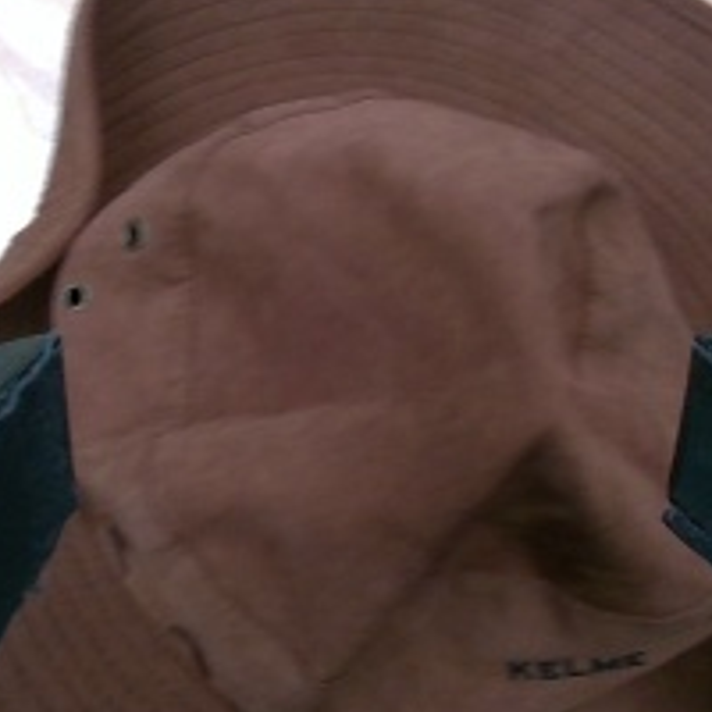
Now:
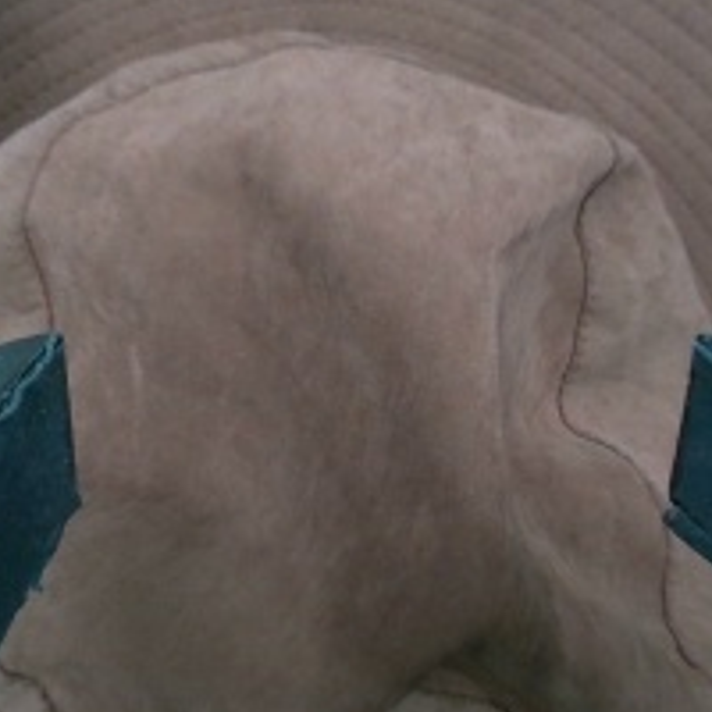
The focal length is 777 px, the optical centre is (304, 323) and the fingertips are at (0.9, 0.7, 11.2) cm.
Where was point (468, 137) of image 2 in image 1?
[505, 147]
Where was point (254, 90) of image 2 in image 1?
[353, 121]
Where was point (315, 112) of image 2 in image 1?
[399, 131]
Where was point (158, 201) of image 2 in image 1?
[292, 188]
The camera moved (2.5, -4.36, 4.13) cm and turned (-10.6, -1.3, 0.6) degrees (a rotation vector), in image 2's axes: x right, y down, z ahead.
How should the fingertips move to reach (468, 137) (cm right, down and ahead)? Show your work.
In image 1: (505, 147)
Lens distortion: small
Without the rotation = (505, 147) rotated by (10.6, 1.3, -0.6) degrees = (535, -17)
Shift in y = -17 - 137 = -154 px
Pixels from centre = -17 - 323 = -340 px
Depth = (focal length × move down - pixels from centre × move ahead) / shift = (777 × (-4.36) - (-340) × 4.13) / (-154) = (-3387.72 - (-1404.2)) / (-154) = -1983.52 / (-154) = 12.9 cm
Right of the camera = (x - centre x) × depth / focal length = (468 - 304) × 12.9 / 777 = 2.7 cm
Down from the camera = (y - centre y) × depth / focal length = (137 - 323) × 12.9 / 777 = -3.1 cm
From the fingertips = (right, down, depth) - fingertips = (2.7, -3.1, 12.9) - (0.9, 0.7, 11.2) = (1.8, -3.8, 1.7) cm
Between the fingers? no
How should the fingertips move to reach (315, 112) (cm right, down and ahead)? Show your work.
In image 1: (399, 131)
Lens distortion: small
Without the rotation = (399, 131) rotated by (10.6, 1.3, -0.6) degrees = (421, -33)
Shift in y = -33 - 112 = -145 px
Pixels from centre = -33 - 323 = -356 px
Depth = (focal length × move down - pixels from centre × move ahead) / shift = (777 × (-4.36) - (-356) × 4.13) / (-145) = (-3387.72 - (-1470.28)) / (-145) = -1917.44 / (-145) = 13.2 cm
Right of the camera = (x - centre x) × depth / focal length = (315 - 304) × 13.2 / 777 = 0.2 cm
Down from the camera = (y - centre y) × depth / focal length = (112 - 323) × 13.2 / 777 = -3.6 cm
From the fingertips = (right, down, depth) - fingertips = (0.2, -3.6, 13.2) - (0.9, 0.7, 11.2) = (-0.7, -4.3, 2.0) cm
Between the fingers? no
